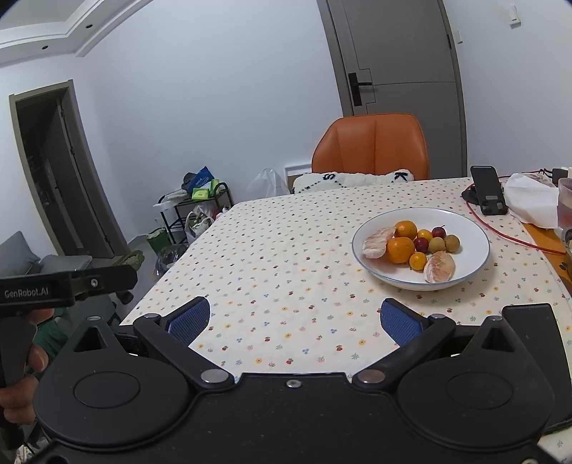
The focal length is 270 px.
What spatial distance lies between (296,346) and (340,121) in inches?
37.37

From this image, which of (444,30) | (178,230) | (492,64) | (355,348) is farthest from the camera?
(178,230)

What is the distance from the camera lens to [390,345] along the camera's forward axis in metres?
0.26

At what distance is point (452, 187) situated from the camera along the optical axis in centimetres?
56.2

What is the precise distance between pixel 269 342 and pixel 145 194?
100.82 inches

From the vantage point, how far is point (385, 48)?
4.476 ft

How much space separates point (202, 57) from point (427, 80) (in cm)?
163.8

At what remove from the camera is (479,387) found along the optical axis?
4.3cm

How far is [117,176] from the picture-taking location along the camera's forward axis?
2301 millimetres

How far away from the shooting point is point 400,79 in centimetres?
145.5

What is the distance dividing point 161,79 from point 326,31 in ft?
4.48

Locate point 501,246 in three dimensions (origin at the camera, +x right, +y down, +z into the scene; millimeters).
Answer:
(334, 17, 336)

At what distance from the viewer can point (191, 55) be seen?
5.280 ft

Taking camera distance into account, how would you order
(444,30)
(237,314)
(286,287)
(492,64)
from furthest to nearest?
(444,30) > (492,64) > (286,287) > (237,314)

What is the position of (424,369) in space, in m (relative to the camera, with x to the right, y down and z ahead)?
(0.032, 0.033, 0.055)

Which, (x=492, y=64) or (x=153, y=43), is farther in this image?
(x=153, y=43)

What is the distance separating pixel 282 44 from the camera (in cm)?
149.6

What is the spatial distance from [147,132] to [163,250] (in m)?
1.07

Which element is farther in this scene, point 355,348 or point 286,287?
point 286,287

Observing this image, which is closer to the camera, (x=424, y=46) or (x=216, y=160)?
(x=424, y=46)

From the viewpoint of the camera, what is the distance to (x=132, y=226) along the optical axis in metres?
2.58

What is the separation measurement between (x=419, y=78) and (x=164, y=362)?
1.95 m

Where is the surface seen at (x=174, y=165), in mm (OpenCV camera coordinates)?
(-1045, -620, 2129)
